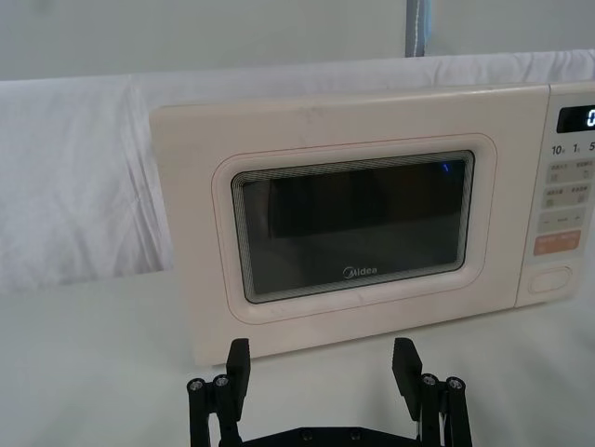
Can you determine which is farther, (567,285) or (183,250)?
(567,285)

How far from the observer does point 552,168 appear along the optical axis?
366 millimetres

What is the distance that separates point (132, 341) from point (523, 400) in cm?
41.5

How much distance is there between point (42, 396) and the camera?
0.368 m

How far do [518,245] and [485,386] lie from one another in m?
0.150

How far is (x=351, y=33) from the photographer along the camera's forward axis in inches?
33.71

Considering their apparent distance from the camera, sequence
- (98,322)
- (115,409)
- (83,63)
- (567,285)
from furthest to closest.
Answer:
(83,63), (98,322), (567,285), (115,409)

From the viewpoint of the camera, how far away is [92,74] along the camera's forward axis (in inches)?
30.29

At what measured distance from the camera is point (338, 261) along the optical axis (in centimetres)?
35.6

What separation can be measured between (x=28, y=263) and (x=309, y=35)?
724 millimetres

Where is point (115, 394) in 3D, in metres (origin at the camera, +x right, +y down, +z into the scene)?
(-0.184, 0.170, 0.364)

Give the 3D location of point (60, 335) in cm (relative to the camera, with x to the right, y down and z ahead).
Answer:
(-29.9, 14.0, 45.6)

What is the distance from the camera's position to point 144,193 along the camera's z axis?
2.042ft

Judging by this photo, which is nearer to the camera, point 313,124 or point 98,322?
point 313,124

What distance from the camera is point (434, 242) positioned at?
373 mm

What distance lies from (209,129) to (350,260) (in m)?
0.178

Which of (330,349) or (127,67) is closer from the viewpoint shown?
(330,349)

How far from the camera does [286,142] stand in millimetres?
296

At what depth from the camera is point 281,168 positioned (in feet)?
1.002

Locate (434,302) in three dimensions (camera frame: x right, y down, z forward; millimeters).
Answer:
(144, 84, 393)

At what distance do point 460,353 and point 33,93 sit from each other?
2.215ft

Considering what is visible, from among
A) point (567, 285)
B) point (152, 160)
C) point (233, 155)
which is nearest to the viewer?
point (233, 155)

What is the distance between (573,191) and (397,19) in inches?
26.17
